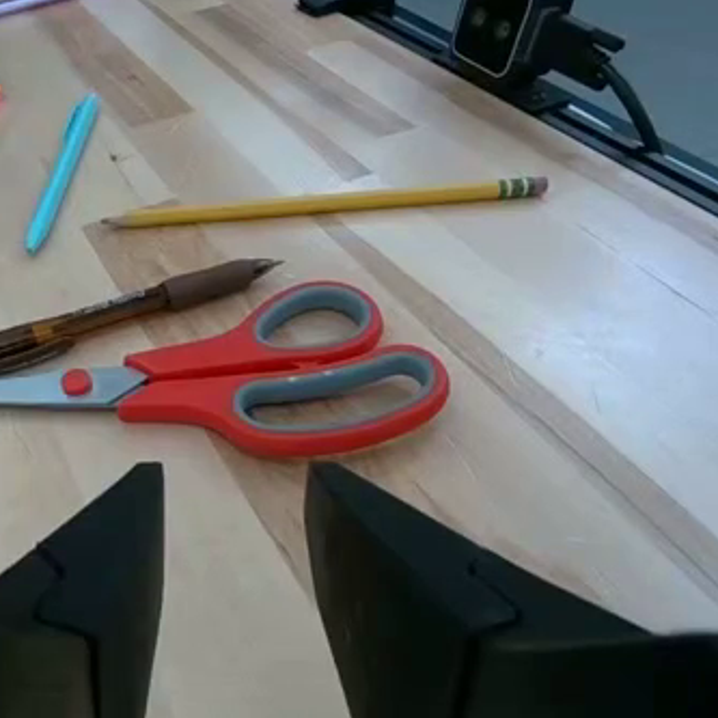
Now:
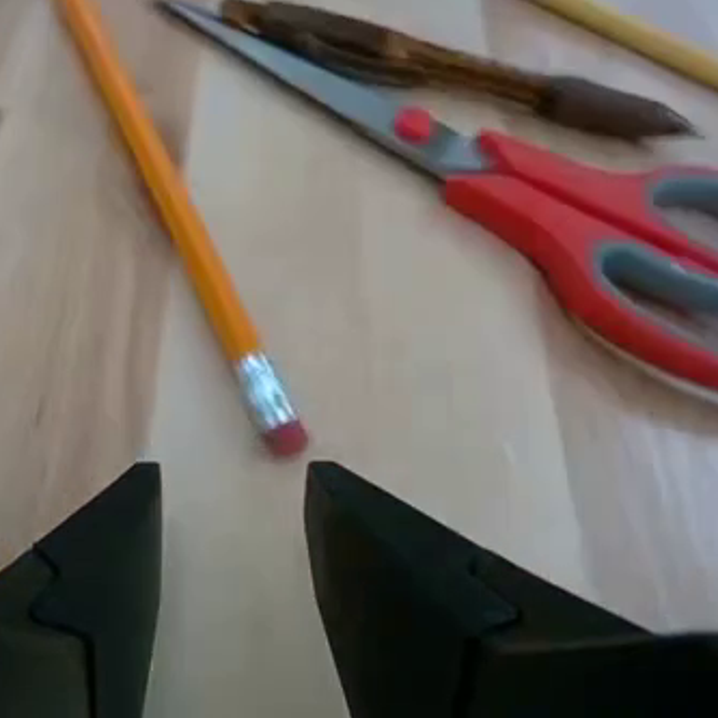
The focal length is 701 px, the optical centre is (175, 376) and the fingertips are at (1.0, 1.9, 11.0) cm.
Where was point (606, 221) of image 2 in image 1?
[233, 373]
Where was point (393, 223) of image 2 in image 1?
[97, 459]
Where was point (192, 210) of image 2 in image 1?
out of view
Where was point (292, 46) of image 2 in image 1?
out of view
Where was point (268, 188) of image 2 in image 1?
out of view
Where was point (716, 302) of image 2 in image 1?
[332, 385]
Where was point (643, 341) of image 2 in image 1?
[295, 446]
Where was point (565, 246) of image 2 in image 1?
[212, 411]
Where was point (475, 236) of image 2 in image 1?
[158, 431]
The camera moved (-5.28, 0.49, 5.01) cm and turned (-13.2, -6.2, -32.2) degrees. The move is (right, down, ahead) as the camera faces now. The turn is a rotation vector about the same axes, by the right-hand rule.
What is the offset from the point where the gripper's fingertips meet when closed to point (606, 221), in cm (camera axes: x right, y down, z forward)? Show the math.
Same point in image 1: (233, 373)
Lens distortion: small
Without the rotation = (233, 373) rotated by (13.2, 6.2, 32.2) degrees = (347, 270)
Parallax in x = 347 − 606 = -259 px
Pixels from centre = 347 − 175 = 172 px
Depth = (focal length × move right − pixels from centre × move ahead) ÷ parallax = (701 × (-5.28) − 172 × 5.01) ÷ (-259) = (-3701.28 − 861.72) ÷ (-259) = -4563 ÷ (-259) = 17.6 cm
Right of the camera ≈ 11.0 cm
Down from the camera ≈ -3.9 cm
Offset = (right, down, depth) − fingertips = (11.0, -3.9, 17.6) − (1.0, 1.9, 11.0) = (10.0, -5.8, 6.6) cm
Between the fingers? no
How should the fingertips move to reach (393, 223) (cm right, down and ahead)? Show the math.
Same point in image 1: (97, 459)
Lens distortion: small
Without the rotation = (97, 459) rotated by (13.2, 6.2, 32.2) degrees = (182, 272)
Parallax in x = 182 − 393 = -211 px
Pixels from centre = 182 − 175 = 7 px
Depth = (focal length × move right − pixels from centre × move ahead) ÷ parallax = (701 × (-5.28) − 7 × 5.01) ÷ (-211) = (-3701.28 − 35.07) ÷ (-211) = -3736.35 ÷ (-211) = 17.7 cm
Right of the camera = (x − centre x) × depth ÷ focal length = (393 − 175) × 17.7 ÷ 701 = 5.5 cm
Down from the camera = (y − centre y) × depth ÷ focal length = (223 − 376) × 17.7 ÷ 701 = -3.9 cm
Offset = (right, down, depth) − fingertips = (5.5, -3.9, 17.7) − (1.0, 1.9, 11.0) = (4.5, -5.8, 6.7) cm
Between the fingers? no
